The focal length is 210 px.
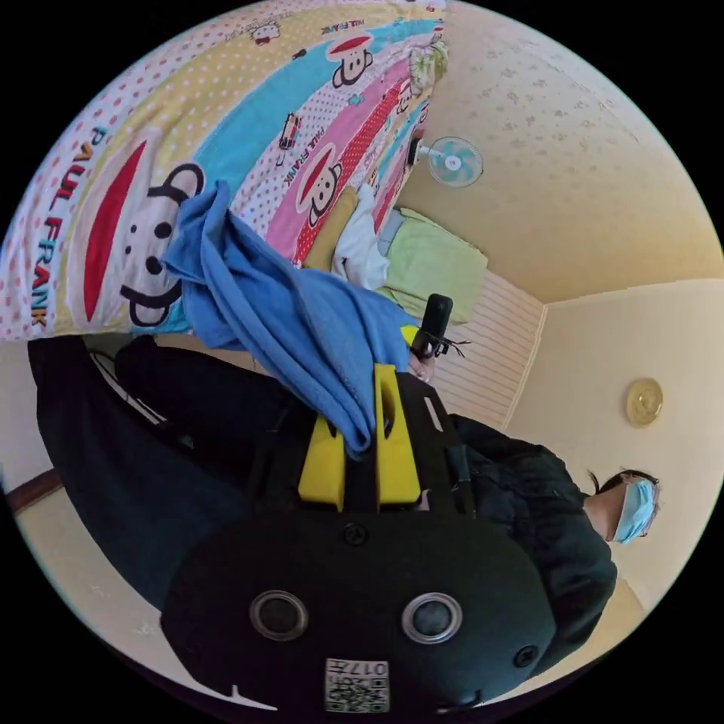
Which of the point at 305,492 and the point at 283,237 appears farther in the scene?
the point at 283,237

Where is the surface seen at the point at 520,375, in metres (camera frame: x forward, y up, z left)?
(2.656, -0.068, -2.295)

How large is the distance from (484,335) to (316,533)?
3.018 m

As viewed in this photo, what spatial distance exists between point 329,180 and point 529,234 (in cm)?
206.6

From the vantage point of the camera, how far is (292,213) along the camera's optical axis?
40.3 cm

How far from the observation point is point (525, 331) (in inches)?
98.91

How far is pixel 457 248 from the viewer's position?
2.065m

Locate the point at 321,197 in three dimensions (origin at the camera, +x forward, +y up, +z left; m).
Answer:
(0.474, 0.490, 0.125)

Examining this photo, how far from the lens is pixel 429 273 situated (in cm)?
215.6

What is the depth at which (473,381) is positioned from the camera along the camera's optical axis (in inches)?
106.21

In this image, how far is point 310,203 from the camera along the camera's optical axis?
0.444 meters

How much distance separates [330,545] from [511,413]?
11.769 ft

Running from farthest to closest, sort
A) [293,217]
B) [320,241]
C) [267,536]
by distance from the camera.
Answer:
[320,241] → [293,217] → [267,536]

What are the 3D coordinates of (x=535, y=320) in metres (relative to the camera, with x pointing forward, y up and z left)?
(2.466, 0.726, -2.485)

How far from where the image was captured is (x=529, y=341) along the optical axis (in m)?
2.538

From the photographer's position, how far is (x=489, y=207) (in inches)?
53.95

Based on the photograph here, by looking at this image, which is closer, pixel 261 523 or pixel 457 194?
pixel 261 523

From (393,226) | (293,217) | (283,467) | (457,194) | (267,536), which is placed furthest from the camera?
(393,226)

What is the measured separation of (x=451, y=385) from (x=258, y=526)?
292.8 cm

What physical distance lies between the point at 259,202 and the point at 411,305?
86.50 inches

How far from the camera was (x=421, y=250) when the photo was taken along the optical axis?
208.3 cm
